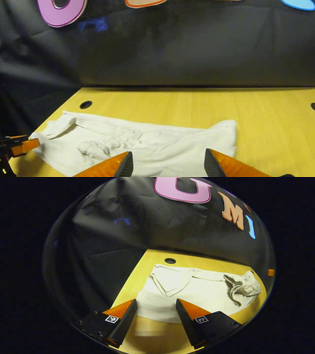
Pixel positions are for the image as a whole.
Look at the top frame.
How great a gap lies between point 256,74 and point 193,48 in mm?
241

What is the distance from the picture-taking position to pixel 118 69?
535 mm

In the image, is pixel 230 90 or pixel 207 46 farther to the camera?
pixel 230 90

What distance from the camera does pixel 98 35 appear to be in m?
0.457

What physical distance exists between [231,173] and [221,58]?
15.52 inches

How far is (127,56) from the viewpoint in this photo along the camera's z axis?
19.43 inches

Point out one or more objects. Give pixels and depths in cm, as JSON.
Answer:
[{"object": "trousers", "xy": [156, 158], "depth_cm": 30.2}]

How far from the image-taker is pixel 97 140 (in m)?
0.360

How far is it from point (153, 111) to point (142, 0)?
378mm

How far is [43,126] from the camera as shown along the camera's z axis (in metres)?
0.463

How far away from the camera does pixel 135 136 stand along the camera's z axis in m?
0.372

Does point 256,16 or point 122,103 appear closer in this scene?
point 256,16

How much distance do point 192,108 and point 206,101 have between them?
0.058 m

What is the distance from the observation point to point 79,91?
2.271 feet

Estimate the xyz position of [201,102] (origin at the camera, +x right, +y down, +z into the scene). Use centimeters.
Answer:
(14.3, 5.1, 47.4)

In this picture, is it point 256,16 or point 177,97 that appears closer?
point 256,16

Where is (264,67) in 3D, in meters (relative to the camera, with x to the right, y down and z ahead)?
(0.344, -0.082, 0.402)

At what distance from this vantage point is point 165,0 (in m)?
0.355
